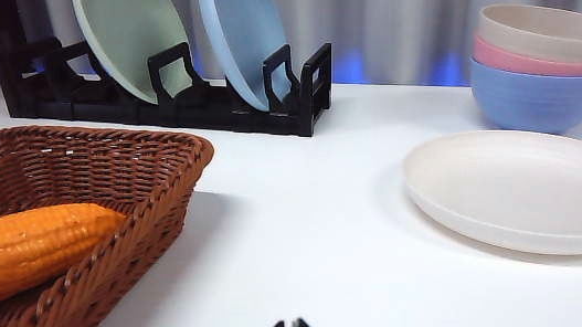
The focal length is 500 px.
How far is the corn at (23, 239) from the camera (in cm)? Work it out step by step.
Physical size: about 4.7 cm
Endpoints: (15, 213), (37, 285)
Size in the image = sqrt((37 - 15)^2 + (285 - 213)^2) = 75 px
Distance from the camera = focal length * physical size / size in the image = 500 * 4.7 / 75 = 31.3 cm
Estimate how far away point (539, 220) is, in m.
0.389
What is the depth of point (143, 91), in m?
0.602
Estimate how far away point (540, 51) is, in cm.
46.2
